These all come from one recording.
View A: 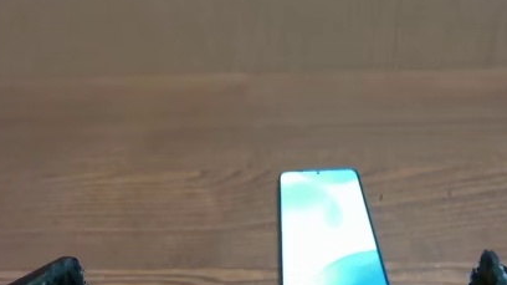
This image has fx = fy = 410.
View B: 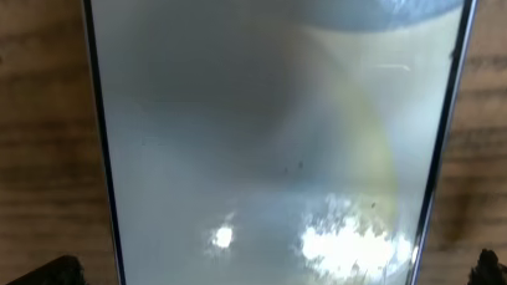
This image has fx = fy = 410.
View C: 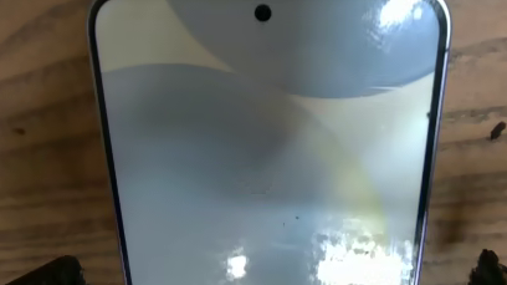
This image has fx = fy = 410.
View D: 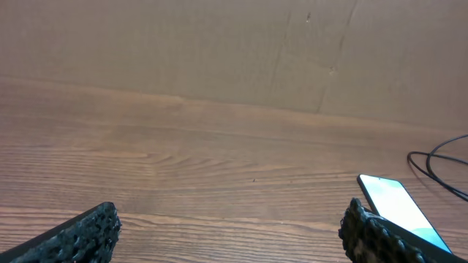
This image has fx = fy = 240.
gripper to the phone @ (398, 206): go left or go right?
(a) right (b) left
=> a
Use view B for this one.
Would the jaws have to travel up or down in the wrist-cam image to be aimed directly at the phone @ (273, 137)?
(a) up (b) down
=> a
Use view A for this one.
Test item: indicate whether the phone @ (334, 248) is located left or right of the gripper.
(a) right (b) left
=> a
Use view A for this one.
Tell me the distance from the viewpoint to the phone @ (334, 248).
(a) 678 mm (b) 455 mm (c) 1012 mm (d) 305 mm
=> d
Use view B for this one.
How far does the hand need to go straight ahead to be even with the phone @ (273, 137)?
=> 6 mm
